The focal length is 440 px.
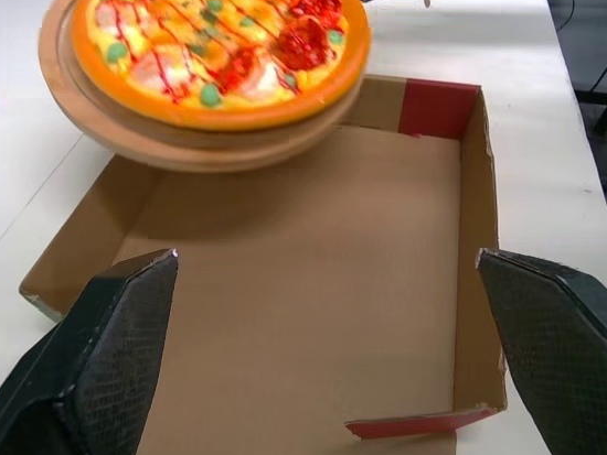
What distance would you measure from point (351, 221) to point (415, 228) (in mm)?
38

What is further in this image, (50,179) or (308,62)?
(50,179)

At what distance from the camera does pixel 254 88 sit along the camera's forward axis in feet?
0.692

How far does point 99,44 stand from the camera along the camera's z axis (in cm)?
21.1

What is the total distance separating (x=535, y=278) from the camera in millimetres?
78

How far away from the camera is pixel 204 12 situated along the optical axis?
233 millimetres

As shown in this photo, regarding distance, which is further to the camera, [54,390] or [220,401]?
[220,401]

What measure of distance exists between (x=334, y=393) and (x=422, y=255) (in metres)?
0.094

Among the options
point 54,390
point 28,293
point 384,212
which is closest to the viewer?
point 54,390

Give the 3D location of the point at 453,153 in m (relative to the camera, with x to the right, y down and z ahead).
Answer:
(0.103, -0.051, 0.299)

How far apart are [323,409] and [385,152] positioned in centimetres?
17.6

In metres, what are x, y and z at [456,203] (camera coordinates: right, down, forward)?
(0.096, -0.015, 0.273)

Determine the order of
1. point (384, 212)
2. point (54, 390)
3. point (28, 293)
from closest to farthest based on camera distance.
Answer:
point (54, 390) < point (28, 293) < point (384, 212)

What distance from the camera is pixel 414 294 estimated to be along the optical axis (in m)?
0.235

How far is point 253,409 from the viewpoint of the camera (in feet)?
0.670

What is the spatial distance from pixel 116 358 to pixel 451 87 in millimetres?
271

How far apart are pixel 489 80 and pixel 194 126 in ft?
0.873

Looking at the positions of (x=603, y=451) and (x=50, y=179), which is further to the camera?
(x=50, y=179)

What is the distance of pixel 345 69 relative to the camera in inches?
8.88

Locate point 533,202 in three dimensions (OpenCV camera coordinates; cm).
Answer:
(14.6, -1.6, 27.7)

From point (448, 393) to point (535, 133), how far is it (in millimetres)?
209

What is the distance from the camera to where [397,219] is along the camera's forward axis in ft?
0.874

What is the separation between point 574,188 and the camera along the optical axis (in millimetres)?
283
